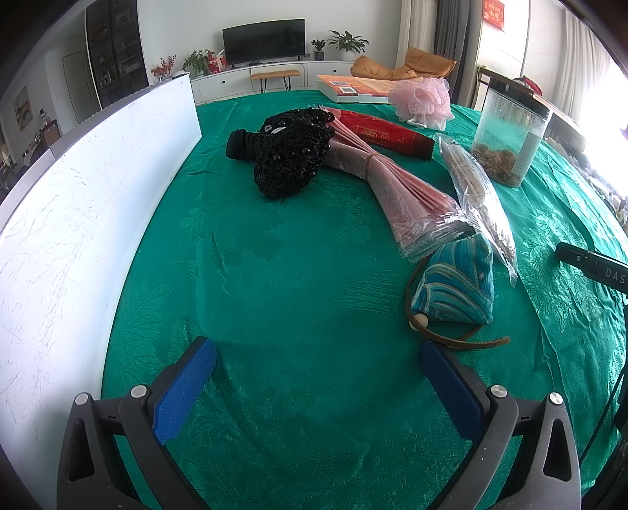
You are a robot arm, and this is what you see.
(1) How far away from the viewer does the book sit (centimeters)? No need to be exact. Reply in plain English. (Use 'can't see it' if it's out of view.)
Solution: I'd estimate 35 centimeters.
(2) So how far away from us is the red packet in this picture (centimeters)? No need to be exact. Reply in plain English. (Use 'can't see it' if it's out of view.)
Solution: 21 centimeters.
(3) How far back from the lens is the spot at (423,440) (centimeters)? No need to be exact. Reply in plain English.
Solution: Roughly 8 centimeters.
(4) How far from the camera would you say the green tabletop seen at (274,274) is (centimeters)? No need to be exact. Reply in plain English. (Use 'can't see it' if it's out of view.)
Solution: 13 centimeters or so.
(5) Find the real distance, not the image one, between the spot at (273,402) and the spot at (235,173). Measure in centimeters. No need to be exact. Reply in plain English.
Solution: roughly 19 centimeters
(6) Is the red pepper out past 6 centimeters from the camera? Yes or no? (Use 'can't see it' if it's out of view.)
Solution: can't see it
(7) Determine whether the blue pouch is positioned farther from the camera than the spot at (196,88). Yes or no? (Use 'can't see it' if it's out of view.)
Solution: No
